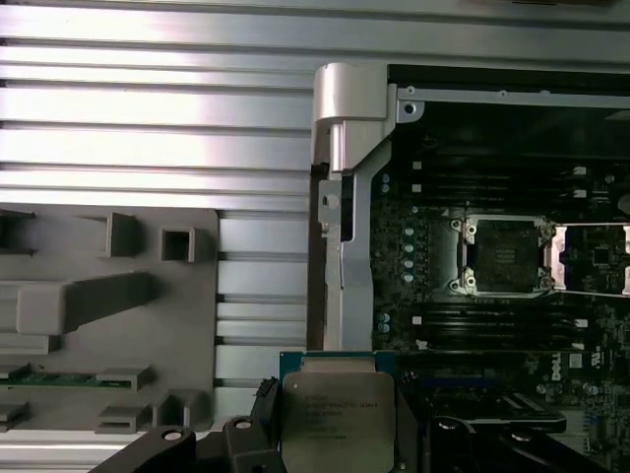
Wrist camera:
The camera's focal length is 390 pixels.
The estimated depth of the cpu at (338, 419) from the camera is 0.146m.
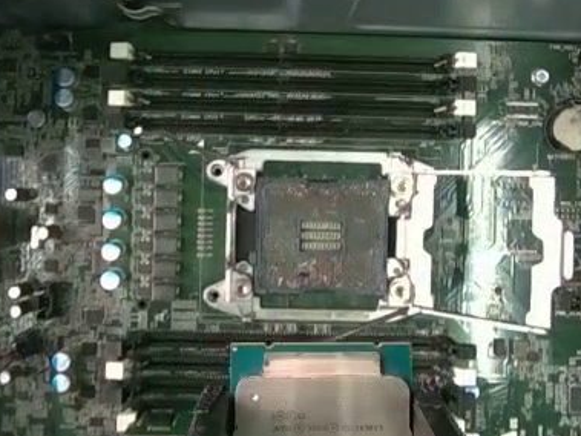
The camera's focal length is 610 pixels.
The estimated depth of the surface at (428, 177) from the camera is 0.272m.
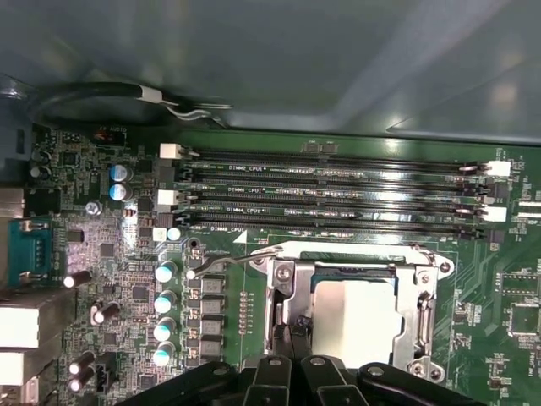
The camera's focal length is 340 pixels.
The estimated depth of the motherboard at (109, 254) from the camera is 0.167m.
